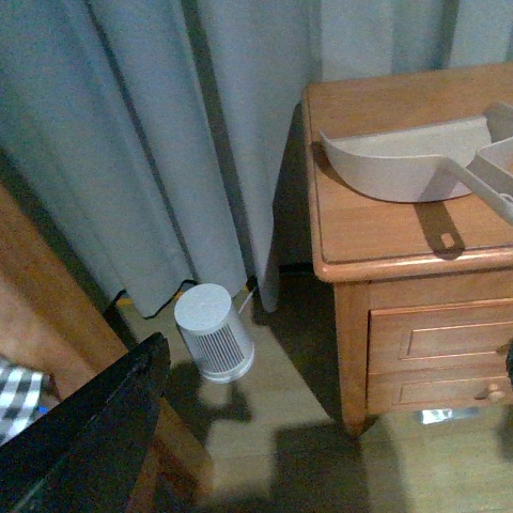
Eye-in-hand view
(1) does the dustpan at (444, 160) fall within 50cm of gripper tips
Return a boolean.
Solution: true
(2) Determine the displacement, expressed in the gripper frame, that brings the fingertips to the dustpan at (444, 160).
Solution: right: 12.4cm, down: 4.5cm, forward: 30.7cm
